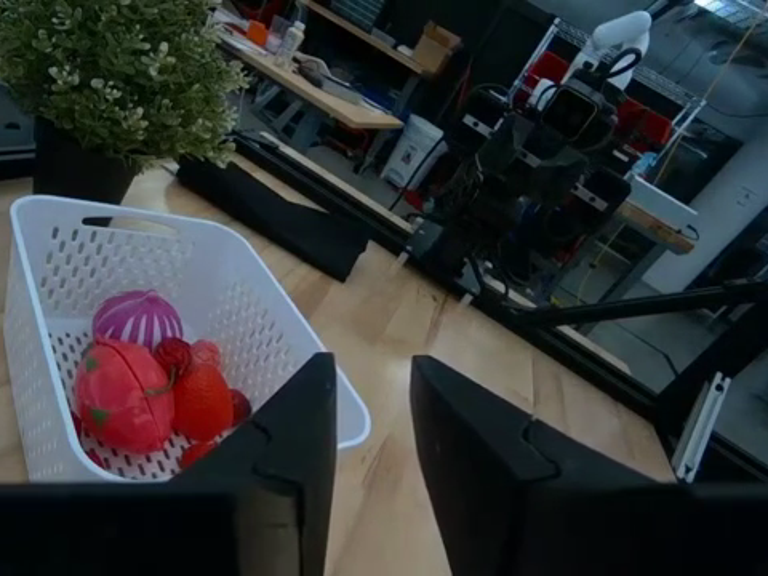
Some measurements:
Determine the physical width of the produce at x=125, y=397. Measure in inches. 2.0 inches
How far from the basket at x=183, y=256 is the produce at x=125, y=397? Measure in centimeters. roughly 12.7 centimeters
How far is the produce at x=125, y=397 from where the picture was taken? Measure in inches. Depth: 10.2 inches.
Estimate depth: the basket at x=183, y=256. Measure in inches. Its depth is about 14.1 inches.
